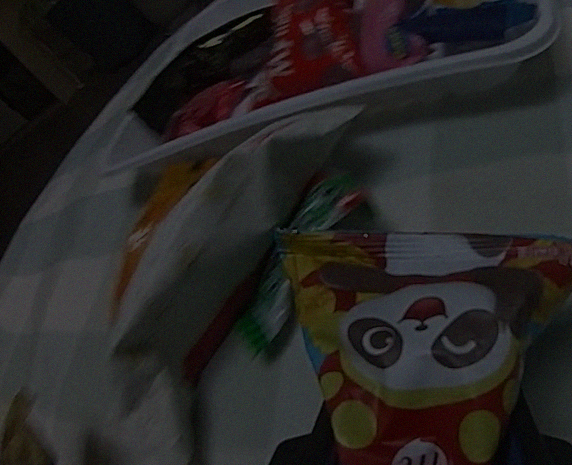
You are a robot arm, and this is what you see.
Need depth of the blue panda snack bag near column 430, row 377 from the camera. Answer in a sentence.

The blue panda snack bag near column 430, row 377 sits about 0.089 m away.

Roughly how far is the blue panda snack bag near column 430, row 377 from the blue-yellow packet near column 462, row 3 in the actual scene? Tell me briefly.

About 0.169 m apart.

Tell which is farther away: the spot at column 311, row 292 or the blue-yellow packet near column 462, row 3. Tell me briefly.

Looks like the blue-yellow packet near column 462, row 3.

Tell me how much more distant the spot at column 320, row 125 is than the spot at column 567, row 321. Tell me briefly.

0.059 m, approximately.

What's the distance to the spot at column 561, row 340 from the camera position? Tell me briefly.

Around 0.124 m.

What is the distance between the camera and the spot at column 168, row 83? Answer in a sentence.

It's roughly 0.307 m from the lens.

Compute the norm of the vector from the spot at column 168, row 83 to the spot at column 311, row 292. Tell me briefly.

0.236 m or so.

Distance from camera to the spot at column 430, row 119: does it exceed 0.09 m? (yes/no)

Yes

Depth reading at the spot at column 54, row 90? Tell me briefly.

Looks like 2.788 m.

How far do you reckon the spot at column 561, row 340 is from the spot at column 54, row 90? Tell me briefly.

About 3.250 m, straight-line.

